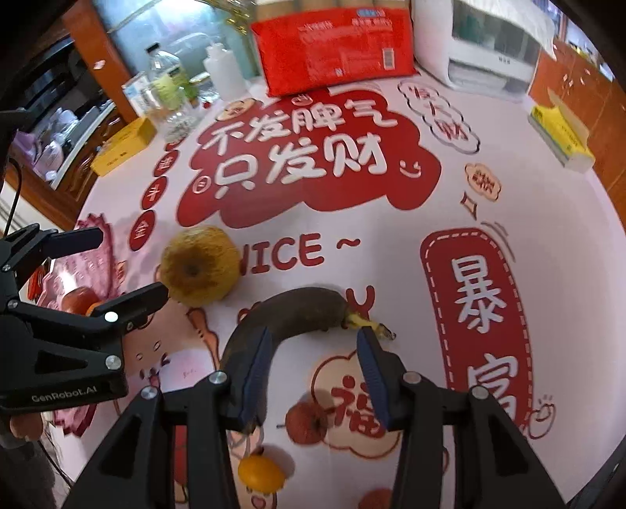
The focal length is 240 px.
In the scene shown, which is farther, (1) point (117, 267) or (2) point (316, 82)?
(2) point (316, 82)

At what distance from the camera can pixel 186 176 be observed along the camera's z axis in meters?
0.29

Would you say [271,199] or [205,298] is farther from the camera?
[271,199]

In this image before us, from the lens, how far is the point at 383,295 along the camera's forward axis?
0.612ft

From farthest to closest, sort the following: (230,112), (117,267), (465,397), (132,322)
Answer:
1. (230,112)
2. (117,267)
3. (132,322)
4. (465,397)

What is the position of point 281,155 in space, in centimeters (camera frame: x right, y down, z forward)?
(-3.9, -14.0, 26.8)

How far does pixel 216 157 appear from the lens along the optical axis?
292 millimetres

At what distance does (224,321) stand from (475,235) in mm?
249

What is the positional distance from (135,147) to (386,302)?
0.55 m

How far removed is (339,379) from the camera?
0.546ft

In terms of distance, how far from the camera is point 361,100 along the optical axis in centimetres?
30.1

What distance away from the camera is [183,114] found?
31.2cm

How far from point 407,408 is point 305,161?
0.26m

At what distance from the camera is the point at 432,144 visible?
0.803ft

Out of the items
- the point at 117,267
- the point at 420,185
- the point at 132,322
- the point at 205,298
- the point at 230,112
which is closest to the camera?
the point at 132,322

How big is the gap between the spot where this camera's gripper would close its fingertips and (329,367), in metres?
0.06

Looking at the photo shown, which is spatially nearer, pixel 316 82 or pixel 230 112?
pixel 316 82

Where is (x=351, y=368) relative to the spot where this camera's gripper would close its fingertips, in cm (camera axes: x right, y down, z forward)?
(2.7, 3.8, 3.9)

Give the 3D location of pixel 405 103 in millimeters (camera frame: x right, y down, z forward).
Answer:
(143, -258, 287)

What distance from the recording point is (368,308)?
7.27 inches

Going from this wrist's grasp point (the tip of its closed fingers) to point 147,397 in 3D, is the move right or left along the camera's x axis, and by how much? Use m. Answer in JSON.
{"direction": "left", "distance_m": 0.056}

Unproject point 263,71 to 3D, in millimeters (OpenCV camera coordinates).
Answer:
(-83, -329, 290)

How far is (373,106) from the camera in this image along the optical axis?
290 mm

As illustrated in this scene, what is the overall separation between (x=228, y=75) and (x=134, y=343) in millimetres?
472

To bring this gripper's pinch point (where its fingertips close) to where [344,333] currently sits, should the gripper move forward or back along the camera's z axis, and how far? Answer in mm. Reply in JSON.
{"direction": "forward", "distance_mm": 51}

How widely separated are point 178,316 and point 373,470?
224mm

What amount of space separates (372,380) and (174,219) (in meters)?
0.28
